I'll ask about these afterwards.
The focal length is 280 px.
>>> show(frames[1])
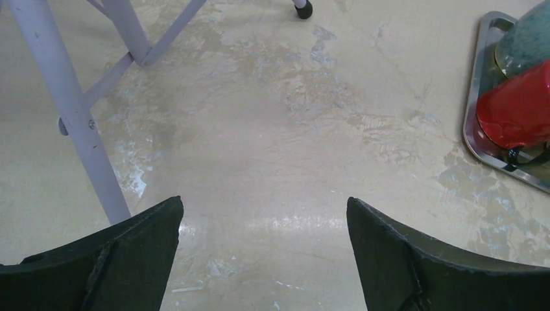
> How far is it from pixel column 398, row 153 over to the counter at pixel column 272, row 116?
6.1 in.
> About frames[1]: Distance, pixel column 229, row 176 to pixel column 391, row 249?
8.2 in.
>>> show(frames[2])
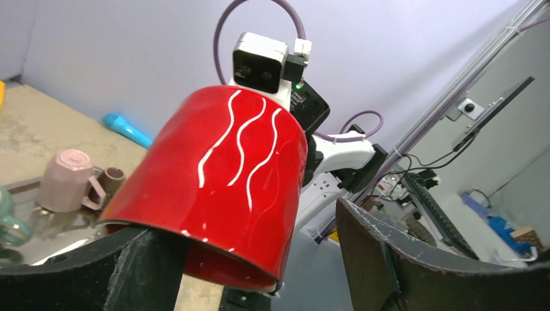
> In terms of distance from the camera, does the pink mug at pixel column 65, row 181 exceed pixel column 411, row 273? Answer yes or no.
Yes.
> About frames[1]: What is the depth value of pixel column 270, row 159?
11.6 in.
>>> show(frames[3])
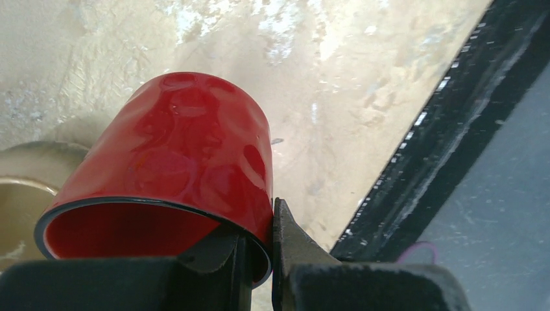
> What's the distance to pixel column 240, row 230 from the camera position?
3.7 in.
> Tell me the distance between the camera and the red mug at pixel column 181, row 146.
3.8 in.
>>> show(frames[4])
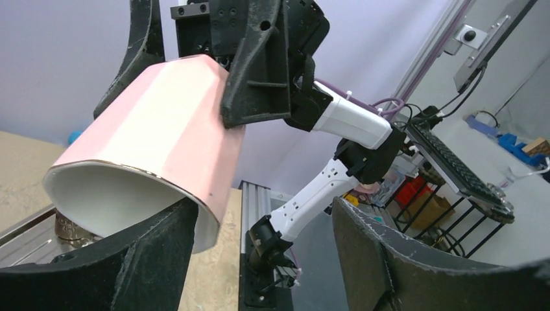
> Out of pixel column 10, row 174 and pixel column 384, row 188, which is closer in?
Pixel column 10, row 174.
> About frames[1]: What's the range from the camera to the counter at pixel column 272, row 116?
12.2 in.
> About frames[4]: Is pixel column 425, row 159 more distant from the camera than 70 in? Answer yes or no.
No.
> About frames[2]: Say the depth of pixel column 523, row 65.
87.7 in.
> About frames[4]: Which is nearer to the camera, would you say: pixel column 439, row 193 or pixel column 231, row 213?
Pixel column 231, row 213.
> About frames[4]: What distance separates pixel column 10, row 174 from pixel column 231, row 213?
20.0 in.
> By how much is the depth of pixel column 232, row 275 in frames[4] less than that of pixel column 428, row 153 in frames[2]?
74.7 in.
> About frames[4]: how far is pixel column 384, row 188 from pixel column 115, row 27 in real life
39.2 in.
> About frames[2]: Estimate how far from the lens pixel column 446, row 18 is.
27.2 in.
